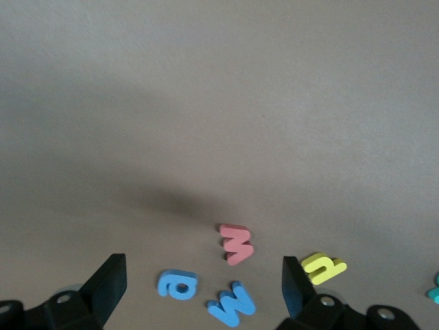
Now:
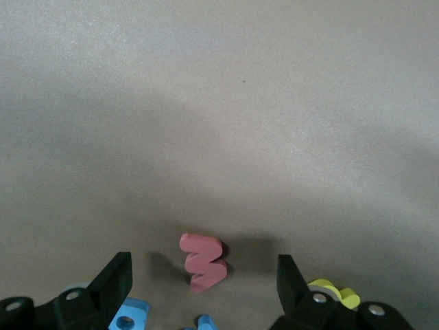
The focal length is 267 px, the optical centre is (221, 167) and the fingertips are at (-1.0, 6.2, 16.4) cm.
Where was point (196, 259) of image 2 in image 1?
[231, 242]
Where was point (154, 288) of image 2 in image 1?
[201, 263]
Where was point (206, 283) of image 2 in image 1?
[238, 258]
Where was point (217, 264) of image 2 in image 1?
[246, 245]
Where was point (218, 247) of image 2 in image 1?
[247, 233]
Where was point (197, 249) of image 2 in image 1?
[232, 235]
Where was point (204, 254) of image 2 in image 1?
[237, 238]
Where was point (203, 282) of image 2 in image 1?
[236, 257]
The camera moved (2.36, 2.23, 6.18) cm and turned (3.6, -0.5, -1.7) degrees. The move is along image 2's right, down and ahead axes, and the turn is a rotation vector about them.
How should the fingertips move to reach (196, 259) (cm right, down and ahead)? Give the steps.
Match in image 1: (231, 242)
Lens distortion: small
Corrected for the turn = (231, 242) rotated by (-3.6, 0.5, 1.7) degrees = (231, 261)
Shift in x = 231 − 196 = 35 px
Pixels from centre = 231 − 221 = 10 px
Depth = (focal length × move right − pixels from centre × move ahead) / shift = (267 × 2.36 − 10 × 6.18) / 35 = (630.12 − 61.8) / 35 = 568.32 / 35 = 16.2 cm
Right of the camera = (x − centre x) × depth / focal length = (196 − 221) × 16.2 / 267 = -1.5 cm
Down from the camera = (y − centre y) × depth / focal length = (259 − 167) × 16.2 / 267 = 5.6 cm
From the fingertips = (right, down, depth) − fingertips = (-1.5, 5.6, 16.2) − (-1.0, 6.2, 16.4) = (-0.5, -0.6, -0.2) cm
Between the fingers? yes
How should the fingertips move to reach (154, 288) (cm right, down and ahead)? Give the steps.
Match in image 1: (201, 263)
Lens distortion: small
Corrected for the turn = (201, 263) rotated by (-3.6, 0.5, 1.7) degrees = (200, 282)
Shift in x = 200 − 154 = 46 px
Pixels from centre = 200 − 221 = -21 px
Depth = (focal length × move right − pixels from centre × move ahead) / shift = (267 × 2.36 − (-21) × 6.18) / 46 = (630.12 − (-129.78)) / 46 = 759.9 / 46 = 16.5 cm
Right of the camera = (x − centre x) × depth / focal length = (154 − 221) × 16.5 / 267 = -4.1 cm
Down from the camera = (y − centre y) × depth / focal length = (288 − 167) × 16.5 / 267 = 7.5 cm
From the fingertips = (right, down, depth) − fingertips = (-4.1, 7.5, 16.5) − (-1.0, 6.2, 16.4) = (-3.1, 1.3, 0.1) cm
Between the fingers? maybe
